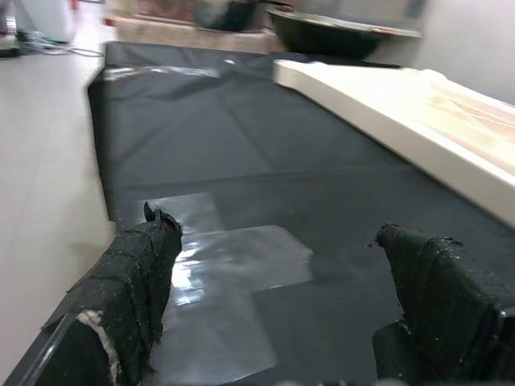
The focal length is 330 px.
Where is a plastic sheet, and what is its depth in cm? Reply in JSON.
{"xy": [111, 74], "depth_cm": 49.6}
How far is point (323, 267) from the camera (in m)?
0.222
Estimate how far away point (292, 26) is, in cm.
85.7
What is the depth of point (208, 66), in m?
0.619
